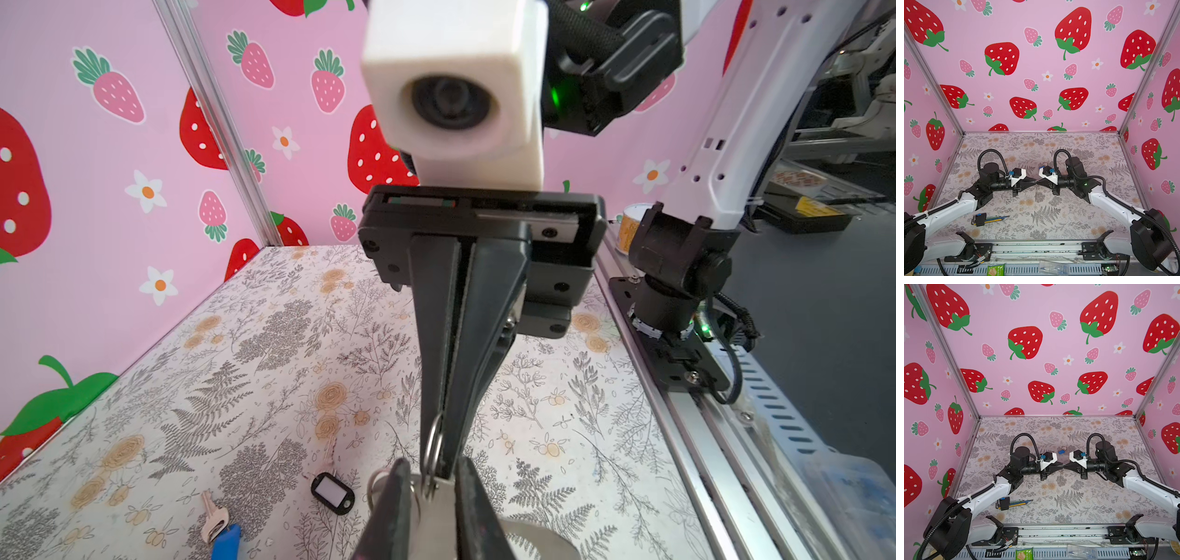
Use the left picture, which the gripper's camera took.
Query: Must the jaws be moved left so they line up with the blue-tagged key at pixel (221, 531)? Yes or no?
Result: Yes
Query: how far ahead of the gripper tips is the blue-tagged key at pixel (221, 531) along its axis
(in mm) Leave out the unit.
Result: 106
